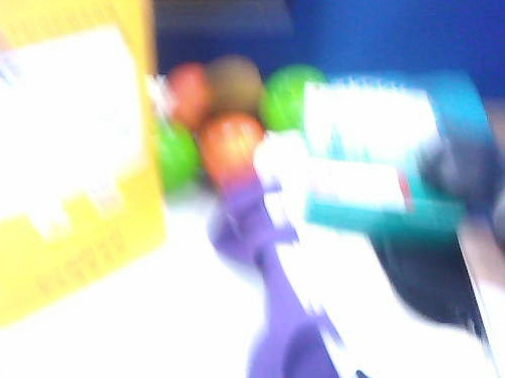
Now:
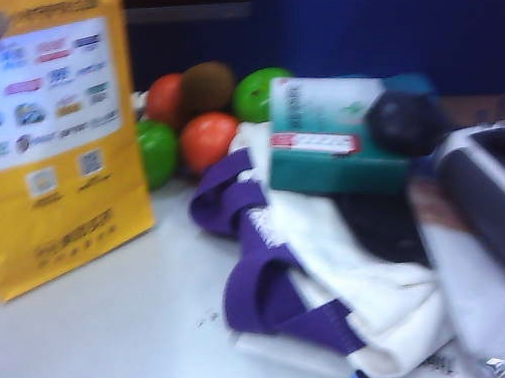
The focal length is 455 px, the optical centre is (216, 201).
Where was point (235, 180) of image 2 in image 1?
[260, 204]
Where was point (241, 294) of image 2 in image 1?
[265, 360]
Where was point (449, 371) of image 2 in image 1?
out of view
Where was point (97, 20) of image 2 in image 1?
[113, 30]
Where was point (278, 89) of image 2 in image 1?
[314, 99]
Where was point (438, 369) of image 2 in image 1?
out of view
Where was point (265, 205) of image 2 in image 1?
[294, 242]
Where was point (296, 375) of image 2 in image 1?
out of view
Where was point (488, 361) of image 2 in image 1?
out of view
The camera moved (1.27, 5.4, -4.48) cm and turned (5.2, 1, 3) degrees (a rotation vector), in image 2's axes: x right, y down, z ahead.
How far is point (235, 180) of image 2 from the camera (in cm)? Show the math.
In image 1: (260, 204)
Lens distortion: small
Without the rotation = (260, 204) rotated by (-5.2, -1, -3) degrees = (253, 243)
Shift in y = 243 − 180 = 63 px
Pixels from centre = 243 − 201 = 42 px
Depth = (focal length × move down − pixels from centre × move ahead) ÷ shift = (455 × 5.4 − 42 × (-4.48)) ÷ 63 = (2457 − (-188.16)) ÷ 63 = 2645.16 ÷ 63 = 42.0 cm
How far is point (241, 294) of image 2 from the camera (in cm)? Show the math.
In image 1: (265, 360)
Lens distortion: small
Without the rotation = (265, 360) rotated by (-5.2, -1, -3) degrees = (268, 405)
Shift in y = 405 − 294 = 111 px
Pixels from centre = 405 − 201 = 204 px
Depth = (focal length × move down − pixels from centre × move ahead) ÷ shift = (455 × 5.4 − 204 × (-4.48)) ÷ 111 = (2457 − (-913.92)) ÷ 111 = 3370.92 ÷ 111 = 30.4 cm
